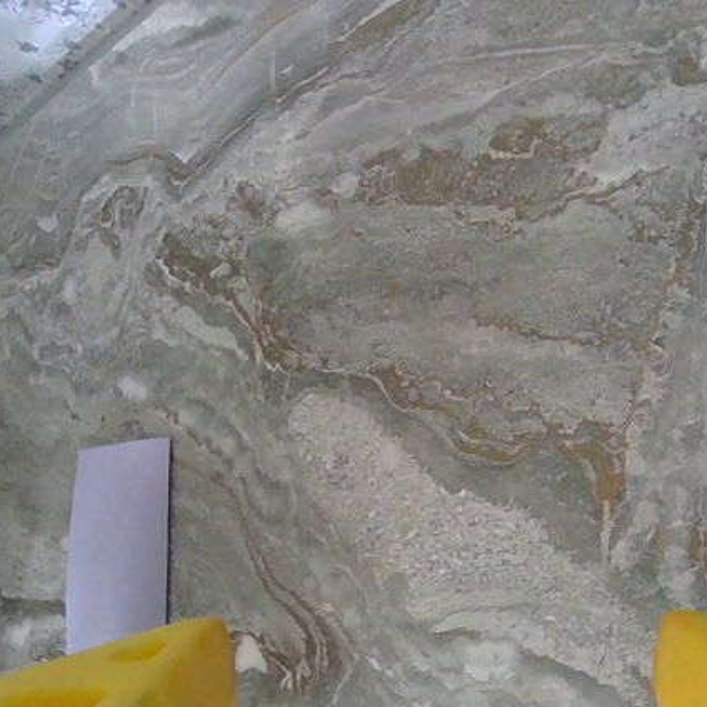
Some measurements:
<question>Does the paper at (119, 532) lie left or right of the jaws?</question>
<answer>left</answer>
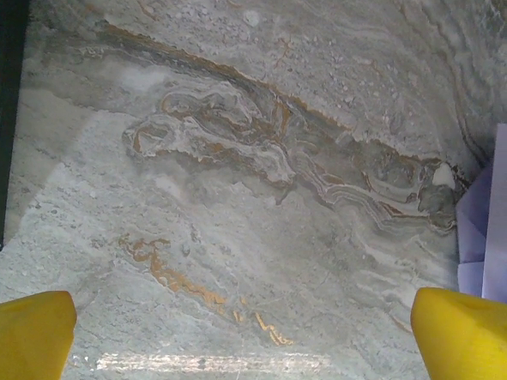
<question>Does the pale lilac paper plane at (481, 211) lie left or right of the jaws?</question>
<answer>right</answer>
